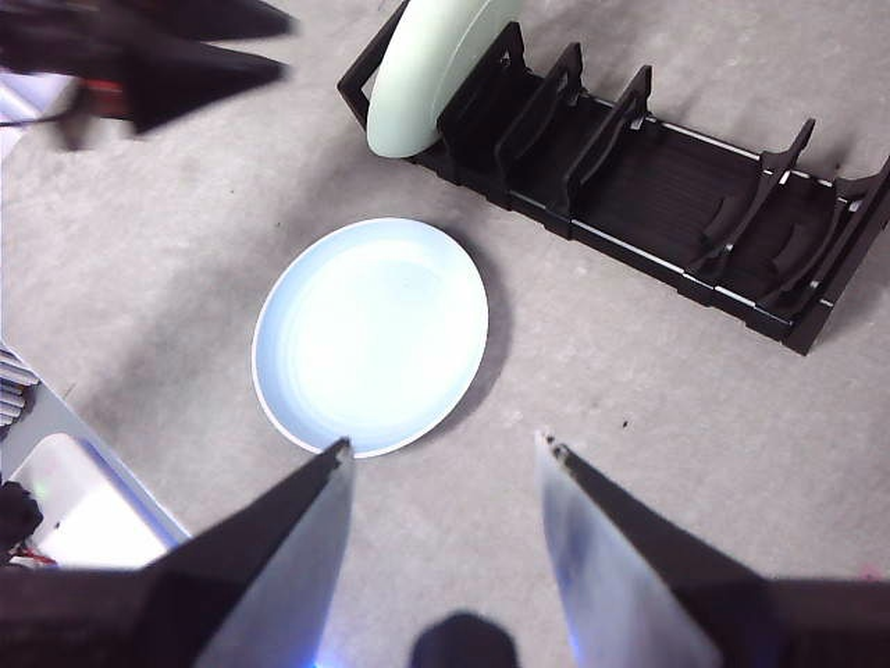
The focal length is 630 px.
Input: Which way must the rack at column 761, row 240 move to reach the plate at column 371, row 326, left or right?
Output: left
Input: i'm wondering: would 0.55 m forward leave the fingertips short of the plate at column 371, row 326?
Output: no
